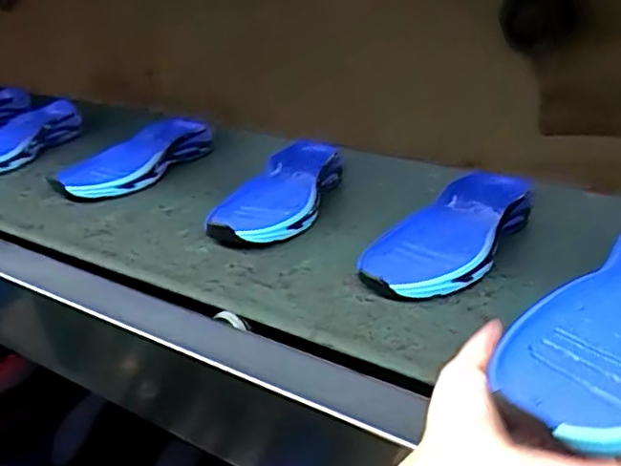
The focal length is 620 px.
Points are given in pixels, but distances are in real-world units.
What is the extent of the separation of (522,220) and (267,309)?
255mm

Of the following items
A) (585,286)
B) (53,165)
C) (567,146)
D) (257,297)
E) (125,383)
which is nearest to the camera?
(567,146)

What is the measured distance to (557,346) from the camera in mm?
324

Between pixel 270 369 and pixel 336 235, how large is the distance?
21.3 centimetres

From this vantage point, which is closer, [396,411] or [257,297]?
[396,411]

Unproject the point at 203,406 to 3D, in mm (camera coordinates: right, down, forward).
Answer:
(-119, 194, 694)

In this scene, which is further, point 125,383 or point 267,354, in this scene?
point 125,383

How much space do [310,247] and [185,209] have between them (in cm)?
16.3

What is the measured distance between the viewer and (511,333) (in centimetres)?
32.8

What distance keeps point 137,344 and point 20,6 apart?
0.486 meters

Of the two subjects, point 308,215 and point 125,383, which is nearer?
point 308,215

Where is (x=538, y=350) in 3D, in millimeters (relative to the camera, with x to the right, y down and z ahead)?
(118, 61, 322)

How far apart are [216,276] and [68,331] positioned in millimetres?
208

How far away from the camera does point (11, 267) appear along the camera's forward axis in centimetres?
54.8

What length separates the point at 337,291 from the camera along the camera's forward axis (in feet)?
1.641

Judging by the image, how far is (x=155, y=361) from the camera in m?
0.656

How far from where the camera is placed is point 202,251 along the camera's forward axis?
0.567 m

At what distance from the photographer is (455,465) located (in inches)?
11.02

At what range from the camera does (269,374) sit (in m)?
0.398

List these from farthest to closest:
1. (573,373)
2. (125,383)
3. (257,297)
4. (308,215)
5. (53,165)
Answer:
1. (53,165)
2. (125,383)
3. (308,215)
4. (257,297)
5. (573,373)

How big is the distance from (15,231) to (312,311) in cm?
34.0

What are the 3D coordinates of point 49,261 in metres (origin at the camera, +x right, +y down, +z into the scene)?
(-0.233, 0.025, 0.555)

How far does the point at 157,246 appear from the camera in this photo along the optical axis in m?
0.590
